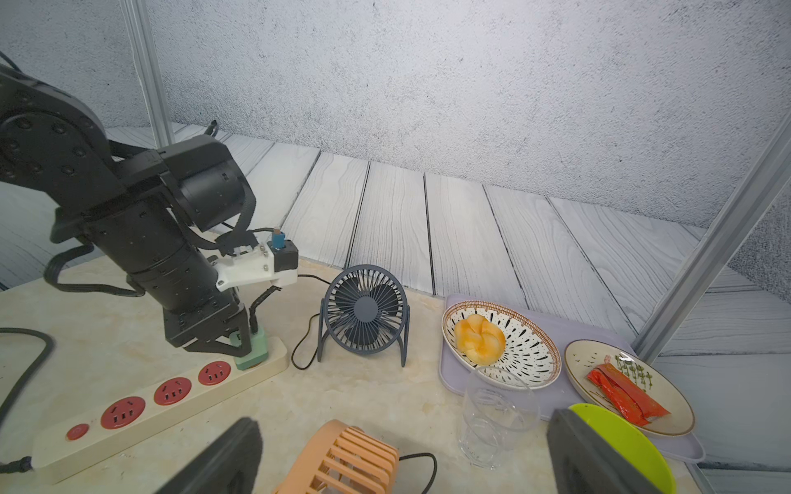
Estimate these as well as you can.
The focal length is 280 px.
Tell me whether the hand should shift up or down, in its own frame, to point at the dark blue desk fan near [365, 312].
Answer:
down
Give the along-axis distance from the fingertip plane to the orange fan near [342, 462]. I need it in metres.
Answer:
0.054 metres
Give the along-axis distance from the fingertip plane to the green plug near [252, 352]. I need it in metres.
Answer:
0.214 metres
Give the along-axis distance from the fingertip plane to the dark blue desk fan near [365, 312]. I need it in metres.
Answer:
0.276 metres
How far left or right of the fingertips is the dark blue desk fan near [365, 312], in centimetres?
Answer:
left: 4.2 centimetres
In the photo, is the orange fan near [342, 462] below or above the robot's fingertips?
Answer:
below
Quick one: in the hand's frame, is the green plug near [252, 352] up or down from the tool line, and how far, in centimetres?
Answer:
down: 17.3 centimetres
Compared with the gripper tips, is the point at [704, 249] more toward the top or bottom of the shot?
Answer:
top
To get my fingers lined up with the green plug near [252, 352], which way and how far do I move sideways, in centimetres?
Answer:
left: 18.6 centimetres
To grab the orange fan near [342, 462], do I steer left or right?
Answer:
left
